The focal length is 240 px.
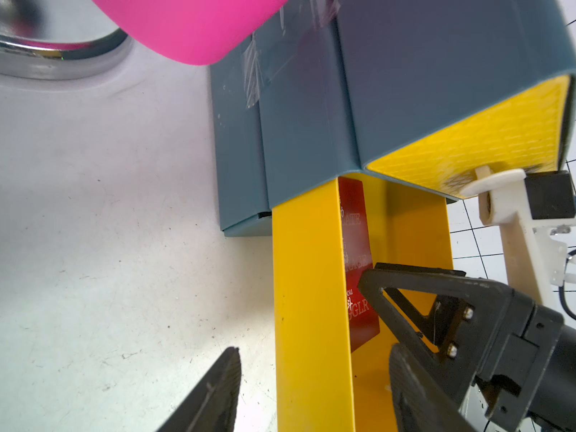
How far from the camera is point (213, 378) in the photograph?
0.238 ft

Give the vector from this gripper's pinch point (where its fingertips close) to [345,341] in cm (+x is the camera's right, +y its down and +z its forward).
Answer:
(1.8, 0.3, 1.3)

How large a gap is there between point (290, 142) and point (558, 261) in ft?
0.630

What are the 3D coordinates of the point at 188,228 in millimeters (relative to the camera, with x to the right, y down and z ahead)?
(-80, 10, 207)

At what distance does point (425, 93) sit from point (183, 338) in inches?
8.17

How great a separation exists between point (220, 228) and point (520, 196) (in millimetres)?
225

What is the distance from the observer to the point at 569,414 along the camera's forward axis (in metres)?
0.118

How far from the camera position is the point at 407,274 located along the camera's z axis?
14.9 centimetres

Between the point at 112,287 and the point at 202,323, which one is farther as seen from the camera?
the point at 202,323

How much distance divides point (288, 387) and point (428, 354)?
8.2 centimetres

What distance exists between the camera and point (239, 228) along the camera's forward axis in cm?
19.9

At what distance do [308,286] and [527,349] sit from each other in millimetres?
117

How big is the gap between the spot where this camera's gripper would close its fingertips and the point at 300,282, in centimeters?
4.0

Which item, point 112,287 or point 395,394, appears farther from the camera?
point 112,287

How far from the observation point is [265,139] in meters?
0.160

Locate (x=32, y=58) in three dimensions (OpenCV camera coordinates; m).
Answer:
(-0.150, -0.087, 0.157)

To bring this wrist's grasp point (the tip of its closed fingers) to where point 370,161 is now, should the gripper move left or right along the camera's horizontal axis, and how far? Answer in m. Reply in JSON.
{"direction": "right", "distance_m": 0.029}

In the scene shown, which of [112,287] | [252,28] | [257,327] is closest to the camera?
[252,28]

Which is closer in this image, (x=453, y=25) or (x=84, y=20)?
(x=453, y=25)

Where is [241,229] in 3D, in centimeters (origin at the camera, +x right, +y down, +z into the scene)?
(-3.6, 1.0, 20.0)

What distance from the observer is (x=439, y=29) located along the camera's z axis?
0.279ft

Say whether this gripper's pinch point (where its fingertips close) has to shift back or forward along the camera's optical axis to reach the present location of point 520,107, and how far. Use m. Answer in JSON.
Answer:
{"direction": "back", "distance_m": 0.018}

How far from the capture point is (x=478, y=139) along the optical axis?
97 millimetres

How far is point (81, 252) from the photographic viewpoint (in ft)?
0.535

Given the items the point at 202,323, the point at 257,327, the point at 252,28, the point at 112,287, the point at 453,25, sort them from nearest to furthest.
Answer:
the point at 453,25
the point at 252,28
the point at 112,287
the point at 202,323
the point at 257,327

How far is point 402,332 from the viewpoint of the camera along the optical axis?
143mm

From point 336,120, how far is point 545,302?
0.160 metres
